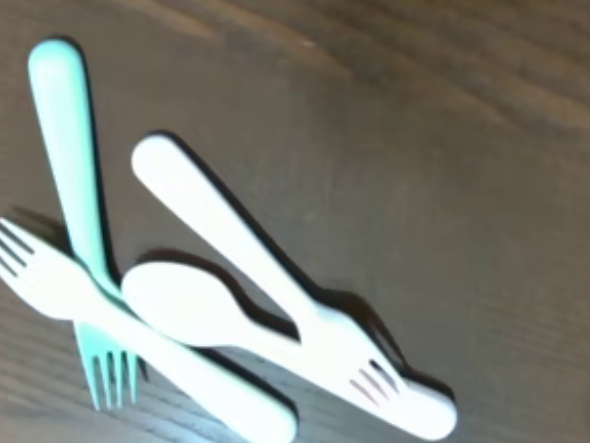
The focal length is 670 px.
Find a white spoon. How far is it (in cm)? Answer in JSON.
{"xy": [179, 296], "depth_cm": 29.1}
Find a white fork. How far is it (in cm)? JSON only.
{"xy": [41, 273], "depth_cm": 28.2}
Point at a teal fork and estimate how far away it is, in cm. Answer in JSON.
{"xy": [56, 68], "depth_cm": 28.3}
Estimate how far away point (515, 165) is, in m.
0.300
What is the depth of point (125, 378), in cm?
30.3
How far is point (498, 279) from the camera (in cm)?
30.4
